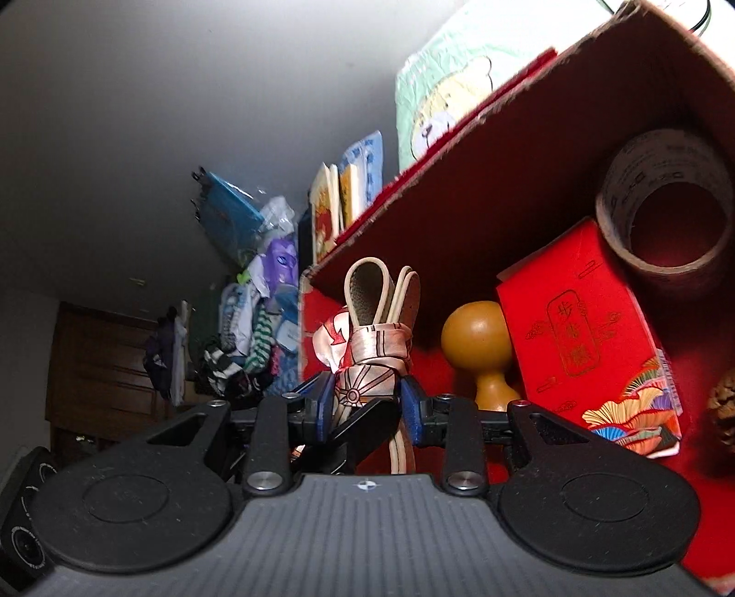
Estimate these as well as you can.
Looking through the camera, the surface at (198, 154) is about 682mm away.
The distance from the camera to the surface at (101, 205) is 827mm.
Of the surface at (615, 530) and the surface at (353, 251), the one sitting further away is the surface at (353, 251).
The surface at (323, 304) sits 279mm from the camera.
